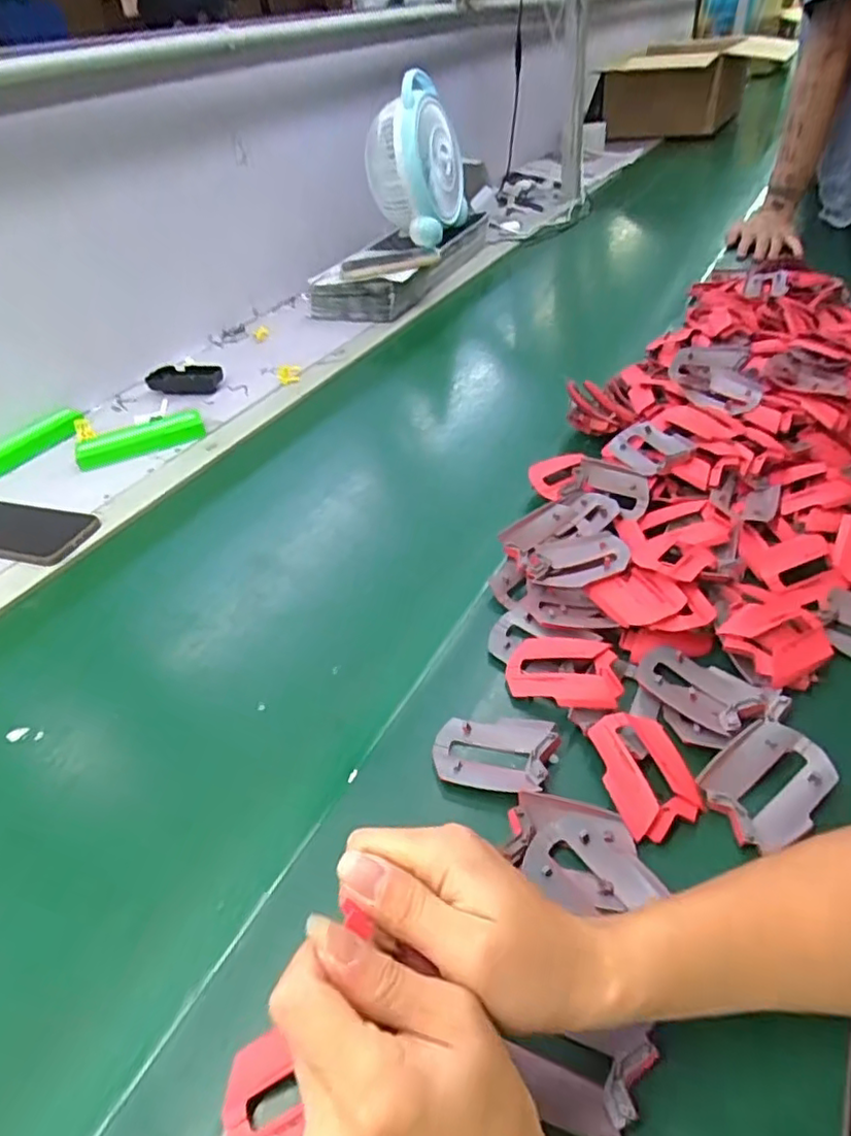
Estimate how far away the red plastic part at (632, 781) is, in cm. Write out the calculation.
Edge pixels: (604, 715), (669, 833)
Real size ≈ 8.7 cm
Apparent size = √((669 - 604)² + (833 - 715)²) = 135 px
Focal length ≈ 650 px
Depth = focal length × real size / apparent size = 650 × 8.7 / 135 = 41.9 cm
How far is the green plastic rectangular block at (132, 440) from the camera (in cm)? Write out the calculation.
Edge pixels: (75, 457), (204, 422)
Real size ≈ 16.8 cm
Apparent size = √((204 - 75)² + (457 - 422)²) = 134 px
Depth = focal length × real size / apparent size = 650 × 16.8 / 134 = 81.5 cm
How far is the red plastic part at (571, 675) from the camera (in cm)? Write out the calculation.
Edge pixels: (505, 675), (623, 685)
Real size ≈ 8.7 cm
Apparent size = √((623 - 505)² + (685 - 675)²) = 118 px
Depth = focal length × real size / apparent size = 650 × 8.7 / 118 = 47.9 cm
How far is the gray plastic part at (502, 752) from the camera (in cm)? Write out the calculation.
Edge pixels: (432, 746), (555, 752)
Real size ≈ 8.4 cm
Apparent size = √((555 - 432)² + (752 - 746)²) = 123 px
Depth = focal length × real size / apparent size = 650 × 8.4 / 123 = 44.4 cm
